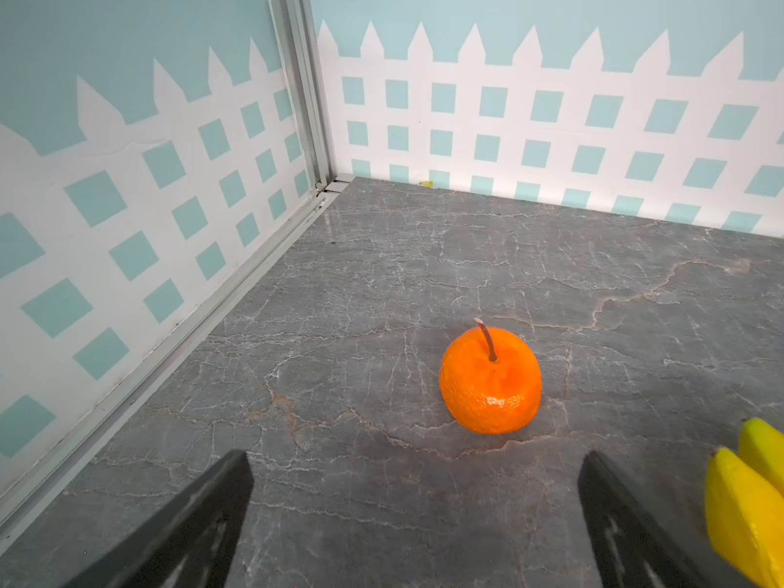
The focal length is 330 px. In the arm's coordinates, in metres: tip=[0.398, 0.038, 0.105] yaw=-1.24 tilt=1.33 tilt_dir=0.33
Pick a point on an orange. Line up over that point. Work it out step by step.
Orange: pixel (490, 390)
Where the gripper would land: (408, 564)
Gap right in the picture ≈ 0.045 m
Gap up in the picture ≈ 0.062 m
Picture right, in the arm's axes = (cos(yaw), sin(yaw)) = (cos(-1.24), sin(-1.24)) = (0.325, -0.946)
Picture up, in the arm's axes = (-sin(yaw), cos(yaw)) = (0.946, 0.325)
Move = gap right × picture right + gap up × picture up = 0.045 × (0.325, -0.946) + 0.062 × (0.946, 0.325) = (0.073, -0.022) m
Target = tip + move = (0.398, 0.038) + (0.073, -0.022) = (0.471, 0.016) m
Length of the move = √(0.073² + (-0.022)²) = 0.076 m
Lined up already (within 0.02 m)? 0.076 ≥ 0.02, so no
